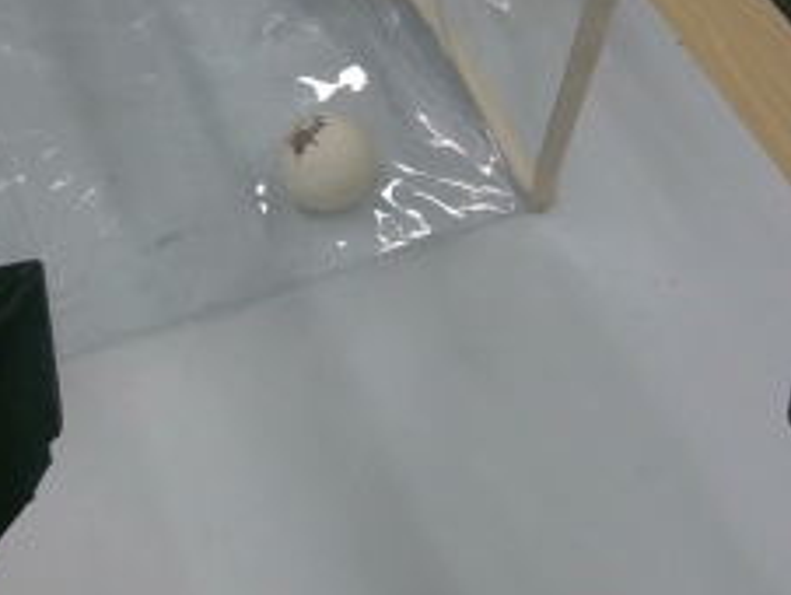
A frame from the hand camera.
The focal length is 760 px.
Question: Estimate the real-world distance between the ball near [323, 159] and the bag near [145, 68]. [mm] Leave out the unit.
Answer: 97

